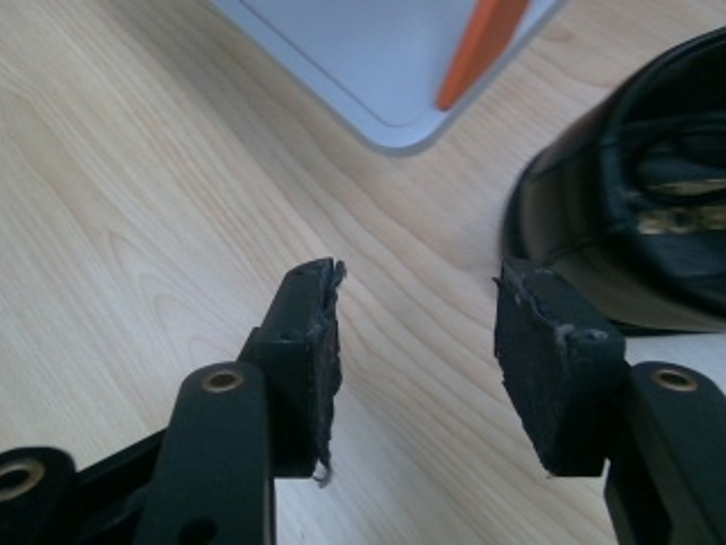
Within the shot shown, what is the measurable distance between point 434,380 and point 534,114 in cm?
12.4

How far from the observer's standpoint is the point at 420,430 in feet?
0.687

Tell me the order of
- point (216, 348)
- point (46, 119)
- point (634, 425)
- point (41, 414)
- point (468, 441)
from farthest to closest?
point (46, 119), point (41, 414), point (216, 348), point (468, 441), point (634, 425)

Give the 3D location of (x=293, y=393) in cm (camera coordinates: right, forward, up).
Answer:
(-1.0, 7.6, -1.9)

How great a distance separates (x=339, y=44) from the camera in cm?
23.5

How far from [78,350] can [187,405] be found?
0.234 meters

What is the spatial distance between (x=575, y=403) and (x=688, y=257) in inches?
5.94

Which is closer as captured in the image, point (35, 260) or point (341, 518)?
point (341, 518)

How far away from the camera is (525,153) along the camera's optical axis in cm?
21.4

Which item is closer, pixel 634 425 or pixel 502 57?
pixel 634 425

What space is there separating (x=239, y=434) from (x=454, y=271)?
0.543 ft

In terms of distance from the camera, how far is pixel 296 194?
9.46 inches

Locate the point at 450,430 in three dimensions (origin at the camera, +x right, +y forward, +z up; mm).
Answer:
(37, 206, -66)

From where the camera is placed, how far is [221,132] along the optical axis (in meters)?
0.256

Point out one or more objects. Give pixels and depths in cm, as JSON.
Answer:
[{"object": "shoe", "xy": [715, 205], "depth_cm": 18.6}]

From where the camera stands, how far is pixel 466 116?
0.223m

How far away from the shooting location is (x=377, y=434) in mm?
214

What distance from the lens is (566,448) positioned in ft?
0.246
